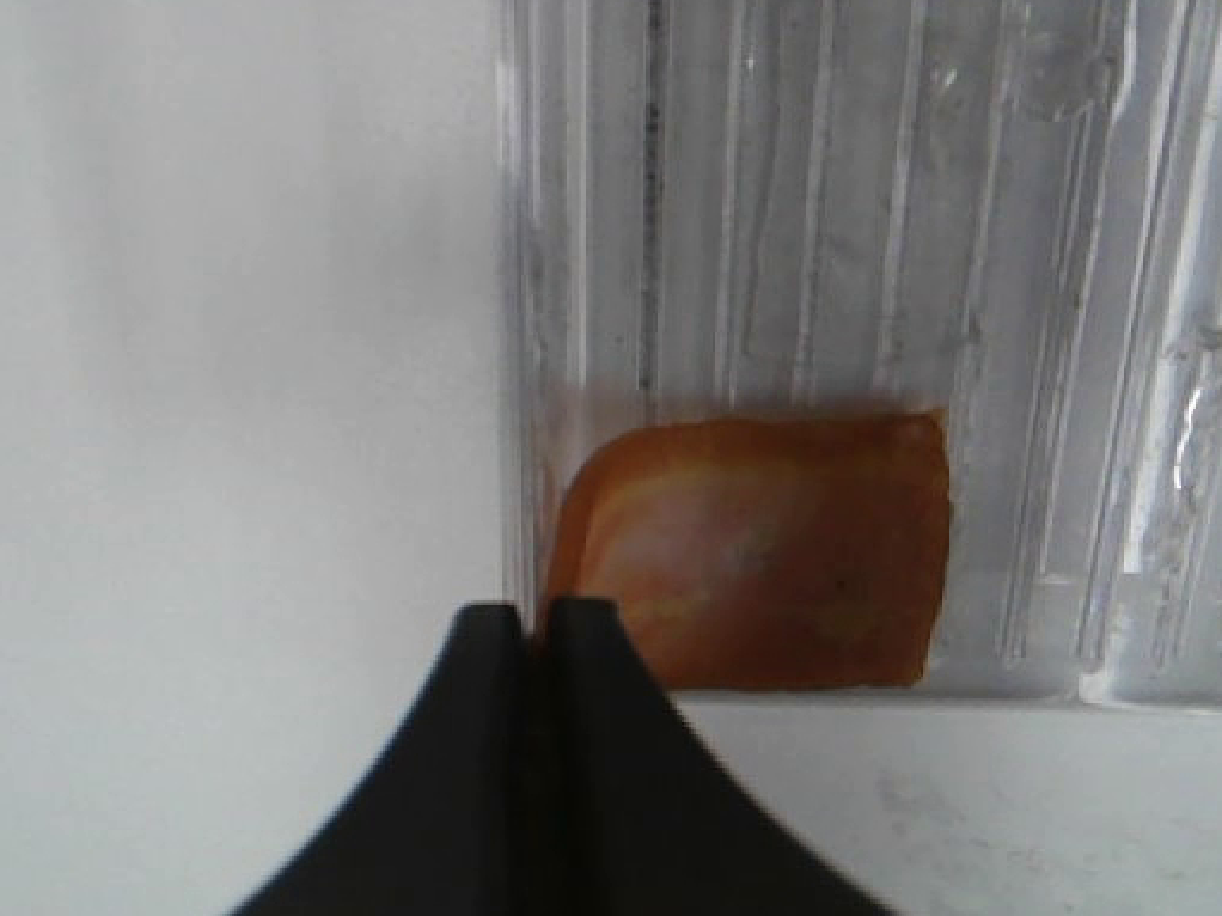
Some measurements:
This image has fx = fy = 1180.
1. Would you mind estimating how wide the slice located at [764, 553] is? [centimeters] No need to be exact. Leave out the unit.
5
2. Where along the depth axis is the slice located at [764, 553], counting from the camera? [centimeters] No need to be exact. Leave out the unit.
17
